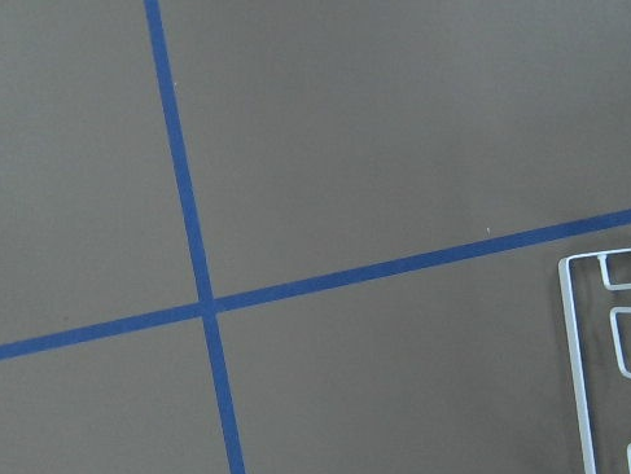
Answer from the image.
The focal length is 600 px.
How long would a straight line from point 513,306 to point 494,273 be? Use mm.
26 millimeters

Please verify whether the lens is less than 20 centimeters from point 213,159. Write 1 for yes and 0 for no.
0

